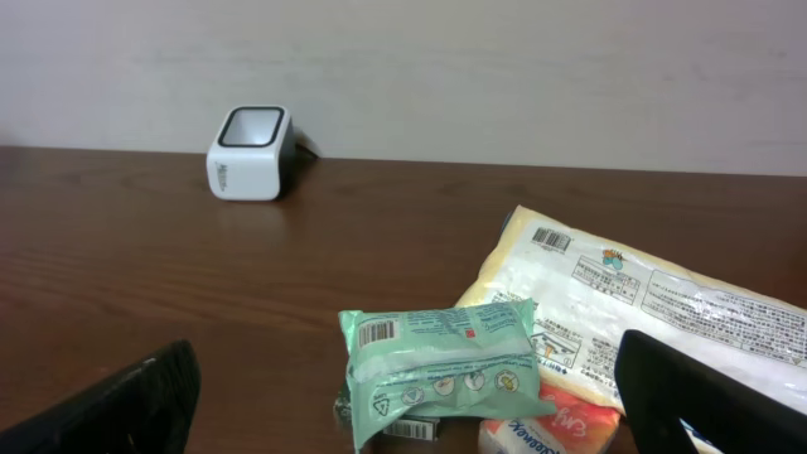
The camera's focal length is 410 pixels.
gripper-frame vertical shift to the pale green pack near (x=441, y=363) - down by 0.095 m
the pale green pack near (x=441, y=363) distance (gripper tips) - 0.144 m
